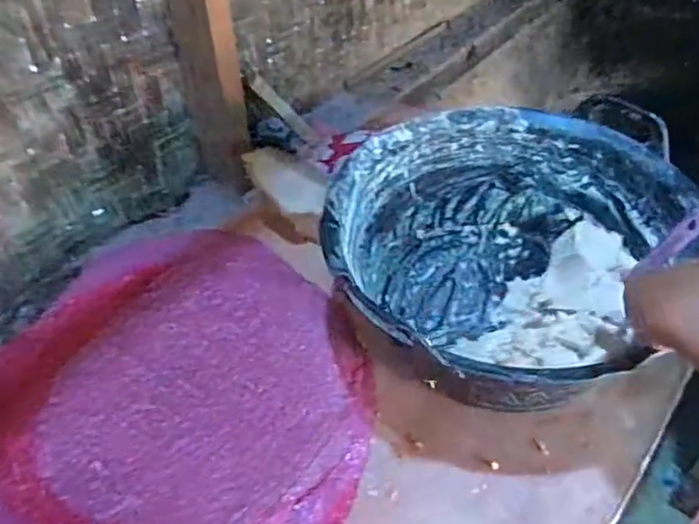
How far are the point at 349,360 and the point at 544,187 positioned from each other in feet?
1.216

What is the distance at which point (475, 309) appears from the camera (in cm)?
76.2

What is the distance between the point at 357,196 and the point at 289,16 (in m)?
0.543

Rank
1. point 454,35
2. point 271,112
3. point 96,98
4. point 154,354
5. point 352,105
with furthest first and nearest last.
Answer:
point 454,35
point 352,105
point 271,112
point 96,98
point 154,354

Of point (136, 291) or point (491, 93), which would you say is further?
point (491, 93)

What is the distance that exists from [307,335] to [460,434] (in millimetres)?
221

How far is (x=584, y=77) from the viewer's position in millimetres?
1953

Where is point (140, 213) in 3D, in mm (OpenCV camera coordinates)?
(-365, -86, 1058)

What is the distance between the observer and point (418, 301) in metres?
0.780

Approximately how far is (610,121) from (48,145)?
78.7 cm

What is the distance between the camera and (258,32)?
1059 mm

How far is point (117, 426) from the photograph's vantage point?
669mm

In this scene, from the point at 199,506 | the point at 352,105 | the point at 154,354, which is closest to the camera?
the point at 199,506

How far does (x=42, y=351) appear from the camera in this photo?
755 mm

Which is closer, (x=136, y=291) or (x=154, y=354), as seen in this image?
(x=154, y=354)

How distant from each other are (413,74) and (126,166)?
730mm

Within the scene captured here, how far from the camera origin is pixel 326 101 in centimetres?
132.9

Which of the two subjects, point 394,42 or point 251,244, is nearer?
point 251,244

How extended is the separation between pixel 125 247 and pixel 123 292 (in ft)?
0.279

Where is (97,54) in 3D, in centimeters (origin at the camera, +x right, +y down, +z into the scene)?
(-36.2, -29.8, 87.3)

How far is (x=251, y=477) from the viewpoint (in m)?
0.616

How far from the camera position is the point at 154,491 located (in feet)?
2.012

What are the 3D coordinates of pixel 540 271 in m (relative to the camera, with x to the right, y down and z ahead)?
(0.263, 0.013, 0.793)
